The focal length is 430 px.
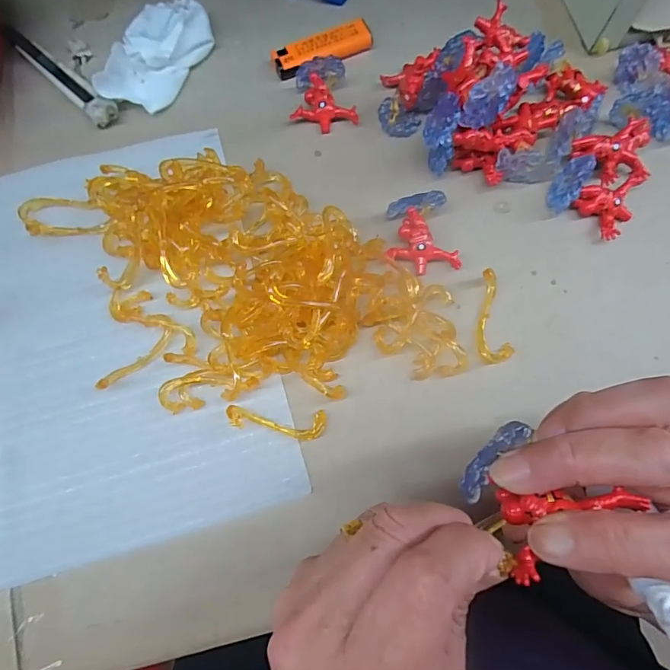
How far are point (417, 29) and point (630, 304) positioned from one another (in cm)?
27.8

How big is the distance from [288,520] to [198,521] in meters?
0.052

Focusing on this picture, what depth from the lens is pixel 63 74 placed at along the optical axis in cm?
34.2

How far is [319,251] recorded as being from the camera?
0.266 meters

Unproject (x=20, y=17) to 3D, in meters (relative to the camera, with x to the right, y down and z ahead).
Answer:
(-0.274, -0.276, 0.370)

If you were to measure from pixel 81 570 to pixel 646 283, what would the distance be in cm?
38.6

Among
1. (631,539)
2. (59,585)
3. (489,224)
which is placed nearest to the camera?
(631,539)

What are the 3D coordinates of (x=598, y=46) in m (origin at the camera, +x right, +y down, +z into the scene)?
(0.205, -0.225, 0.342)

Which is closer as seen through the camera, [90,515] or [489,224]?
[90,515]

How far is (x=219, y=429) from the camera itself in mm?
261

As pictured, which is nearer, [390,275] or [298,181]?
[390,275]

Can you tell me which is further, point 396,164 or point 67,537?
point 396,164

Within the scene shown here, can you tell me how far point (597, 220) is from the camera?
0.295m

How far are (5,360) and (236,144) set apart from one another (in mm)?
245

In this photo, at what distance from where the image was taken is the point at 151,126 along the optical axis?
13.65 inches

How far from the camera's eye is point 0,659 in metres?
0.231

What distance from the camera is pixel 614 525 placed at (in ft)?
0.448

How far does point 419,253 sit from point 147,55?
0.265 metres

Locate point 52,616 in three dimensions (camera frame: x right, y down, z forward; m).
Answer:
(-0.157, 0.157, 0.238)

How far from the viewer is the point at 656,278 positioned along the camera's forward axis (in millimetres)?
285

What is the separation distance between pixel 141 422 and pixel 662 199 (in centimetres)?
37.5

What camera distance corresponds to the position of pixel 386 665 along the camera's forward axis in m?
0.116

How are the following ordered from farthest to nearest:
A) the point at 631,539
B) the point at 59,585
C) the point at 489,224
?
the point at 489,224 → the point at 59,585 → the point at 631,539
